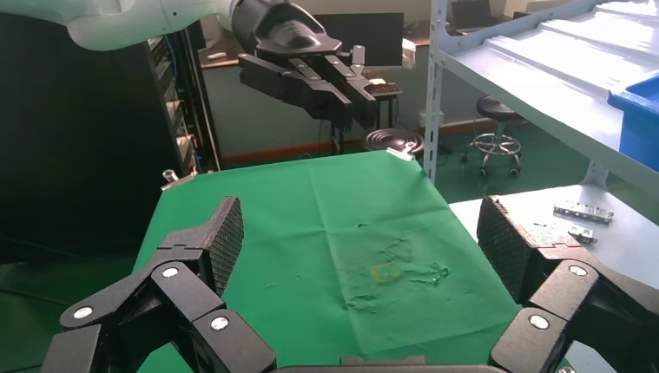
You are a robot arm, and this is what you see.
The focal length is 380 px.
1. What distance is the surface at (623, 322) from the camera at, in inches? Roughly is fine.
Depth: 3 in.
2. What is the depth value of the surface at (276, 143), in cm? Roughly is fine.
251 cm or so.
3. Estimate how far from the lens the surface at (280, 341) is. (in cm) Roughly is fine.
Maybe 51 cm.
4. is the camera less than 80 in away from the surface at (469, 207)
yep
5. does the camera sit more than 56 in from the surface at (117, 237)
yep
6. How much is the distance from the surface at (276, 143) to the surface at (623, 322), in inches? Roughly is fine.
Roughly 97 in in a straight line.
